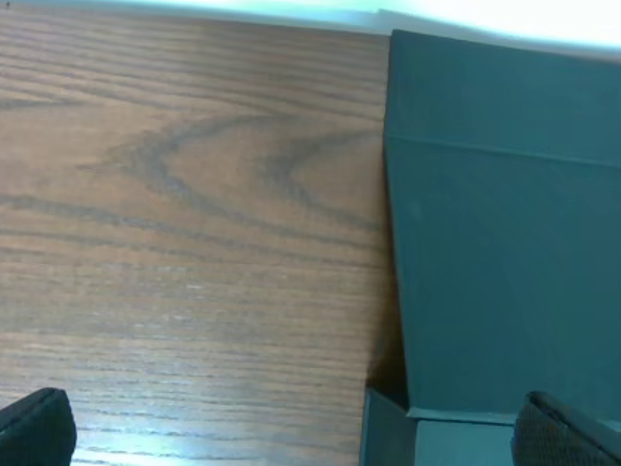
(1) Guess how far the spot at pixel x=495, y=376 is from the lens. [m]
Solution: I'd say 0.244 m.
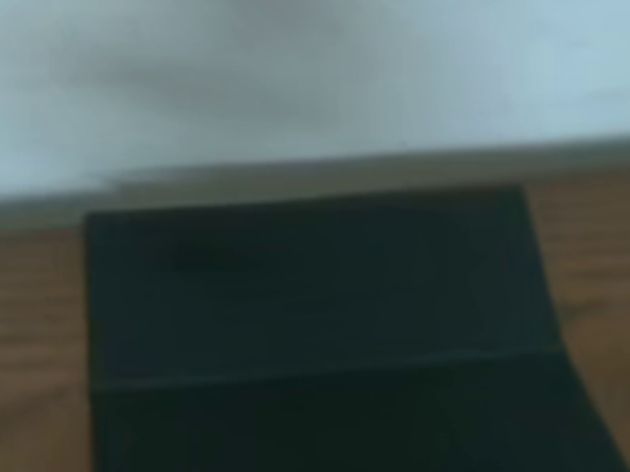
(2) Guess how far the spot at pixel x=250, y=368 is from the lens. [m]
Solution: I'd say 0.374 m.
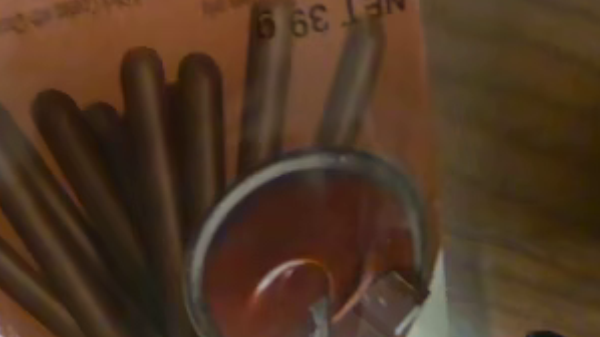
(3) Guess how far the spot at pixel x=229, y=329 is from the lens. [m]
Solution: I'd say 0.086 m.
